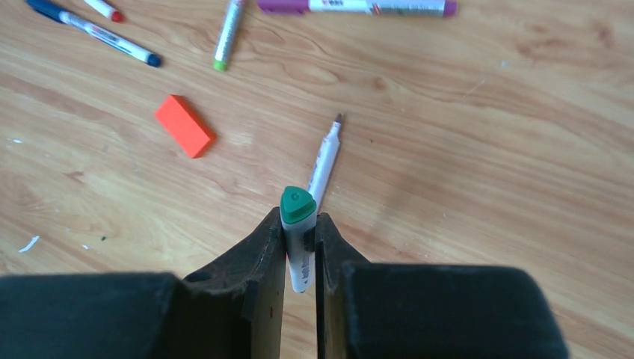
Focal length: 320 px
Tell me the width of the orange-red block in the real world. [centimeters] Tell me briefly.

Roughly 2.7 centimeters.

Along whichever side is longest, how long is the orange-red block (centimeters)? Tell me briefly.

5.2 centimeters end to end.

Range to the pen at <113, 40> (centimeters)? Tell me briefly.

I'd estimate 26.7 centimeters.

